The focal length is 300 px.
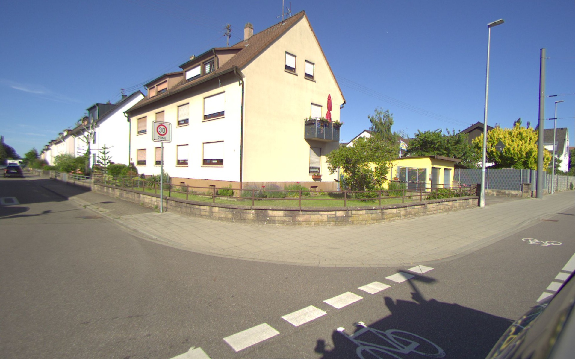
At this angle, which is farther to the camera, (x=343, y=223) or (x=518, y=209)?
(x=518, y=209)

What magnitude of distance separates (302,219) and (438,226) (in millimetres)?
4063

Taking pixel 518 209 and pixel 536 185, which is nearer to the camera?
pixel 518 209

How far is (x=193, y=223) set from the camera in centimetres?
818

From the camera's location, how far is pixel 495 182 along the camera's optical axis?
2420 cm

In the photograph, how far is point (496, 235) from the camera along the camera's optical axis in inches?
308

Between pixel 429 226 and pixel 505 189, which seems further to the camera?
pixel 505 189

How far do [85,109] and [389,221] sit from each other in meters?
46.9

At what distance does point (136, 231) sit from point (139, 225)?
1.02 feet

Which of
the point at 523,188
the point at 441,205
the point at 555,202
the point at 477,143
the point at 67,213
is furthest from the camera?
the point at 477,143

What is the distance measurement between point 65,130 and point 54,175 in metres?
40.2

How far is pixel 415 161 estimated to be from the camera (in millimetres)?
22701

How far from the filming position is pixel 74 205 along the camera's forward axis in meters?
12.8

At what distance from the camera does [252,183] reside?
16124mm

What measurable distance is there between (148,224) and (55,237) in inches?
80.4

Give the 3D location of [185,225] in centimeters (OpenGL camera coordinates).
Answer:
(-267, -129, -809)

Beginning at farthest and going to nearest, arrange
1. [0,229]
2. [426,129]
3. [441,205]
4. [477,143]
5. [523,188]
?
[477,143], [426,129], [523,188], [441,205], [0,229]

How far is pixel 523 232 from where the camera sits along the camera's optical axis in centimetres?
840

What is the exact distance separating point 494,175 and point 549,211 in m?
12.6

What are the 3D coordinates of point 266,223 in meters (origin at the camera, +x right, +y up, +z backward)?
(-0.49, -1.27, -8.34)

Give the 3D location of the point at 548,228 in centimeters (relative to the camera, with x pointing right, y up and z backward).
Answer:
(823, -156, -926)

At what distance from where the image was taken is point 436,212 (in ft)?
37.4

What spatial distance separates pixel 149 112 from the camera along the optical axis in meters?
25.2
